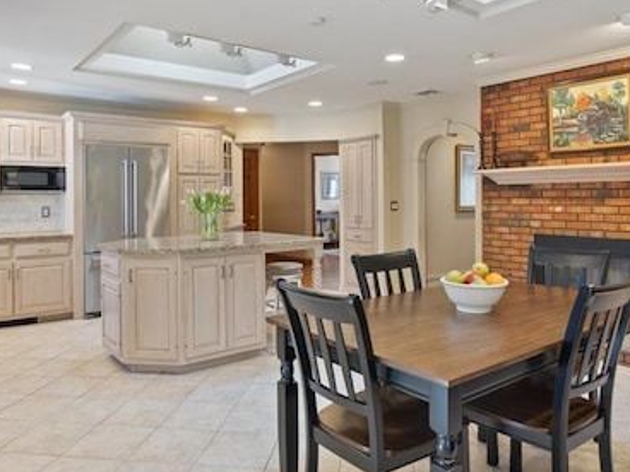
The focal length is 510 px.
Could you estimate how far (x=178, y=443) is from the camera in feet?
8.97

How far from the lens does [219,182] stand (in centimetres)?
628

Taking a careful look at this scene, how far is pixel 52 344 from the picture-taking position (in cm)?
447

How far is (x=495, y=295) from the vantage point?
2.19m

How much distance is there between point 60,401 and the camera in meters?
3.30

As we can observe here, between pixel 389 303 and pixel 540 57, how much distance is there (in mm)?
2863

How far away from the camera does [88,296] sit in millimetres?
5357

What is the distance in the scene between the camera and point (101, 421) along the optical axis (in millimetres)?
3010

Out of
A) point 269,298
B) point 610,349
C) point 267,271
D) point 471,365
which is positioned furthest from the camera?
point 269,298

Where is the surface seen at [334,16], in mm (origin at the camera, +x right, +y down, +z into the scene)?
(125, -1389, 3125)

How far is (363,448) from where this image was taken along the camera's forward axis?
1.75 meters

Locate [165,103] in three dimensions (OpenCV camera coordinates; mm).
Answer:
(-1786, -1599, 6045)

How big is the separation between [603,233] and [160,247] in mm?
3514

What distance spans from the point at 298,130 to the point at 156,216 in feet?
7.66

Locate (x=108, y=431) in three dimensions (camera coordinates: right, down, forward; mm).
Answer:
(-1112, 1047, 2882)

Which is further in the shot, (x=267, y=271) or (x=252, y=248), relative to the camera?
(x=267, y=271)

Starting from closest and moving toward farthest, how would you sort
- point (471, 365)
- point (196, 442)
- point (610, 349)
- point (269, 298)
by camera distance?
point (471, 365) → point (610, 349) → point (196, 442) → point (269, 298)

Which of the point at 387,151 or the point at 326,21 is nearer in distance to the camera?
the point at 326,21

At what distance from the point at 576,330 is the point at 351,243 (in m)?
5.09

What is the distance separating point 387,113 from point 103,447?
188 inches

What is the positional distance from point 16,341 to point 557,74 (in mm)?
5257

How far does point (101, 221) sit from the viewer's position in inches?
209

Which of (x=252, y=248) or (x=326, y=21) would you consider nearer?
(x=326, y=21)
